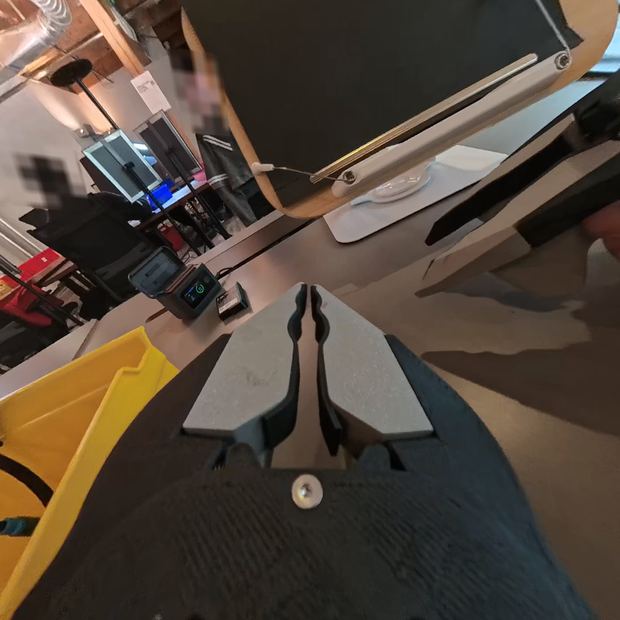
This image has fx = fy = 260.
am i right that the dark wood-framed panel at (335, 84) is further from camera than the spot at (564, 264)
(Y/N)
Y.

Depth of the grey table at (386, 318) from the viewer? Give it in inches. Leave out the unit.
8.8

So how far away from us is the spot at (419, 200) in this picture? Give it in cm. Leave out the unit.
33.0

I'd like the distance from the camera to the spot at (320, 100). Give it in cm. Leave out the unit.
23.8

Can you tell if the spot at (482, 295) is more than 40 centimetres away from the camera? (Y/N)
N.

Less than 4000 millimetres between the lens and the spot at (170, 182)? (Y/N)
Y.

